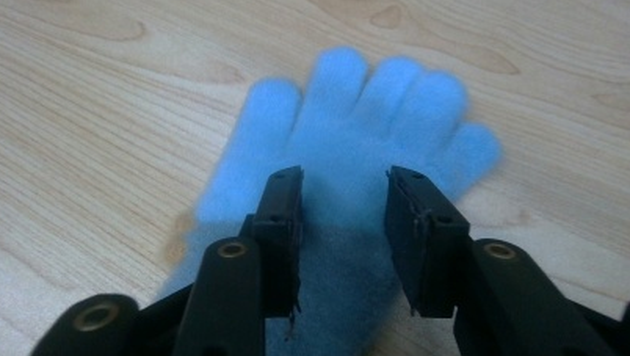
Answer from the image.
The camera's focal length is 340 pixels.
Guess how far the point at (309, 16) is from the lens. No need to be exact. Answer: ~6 in.
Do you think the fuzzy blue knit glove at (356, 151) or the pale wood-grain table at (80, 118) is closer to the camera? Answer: The fuzzy blue knit glove.
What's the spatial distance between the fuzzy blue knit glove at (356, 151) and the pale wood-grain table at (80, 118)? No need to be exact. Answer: ~4 in.
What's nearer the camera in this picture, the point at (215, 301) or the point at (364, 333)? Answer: The point at (215, 301).
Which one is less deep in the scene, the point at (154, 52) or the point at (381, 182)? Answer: The point at (381, 182).
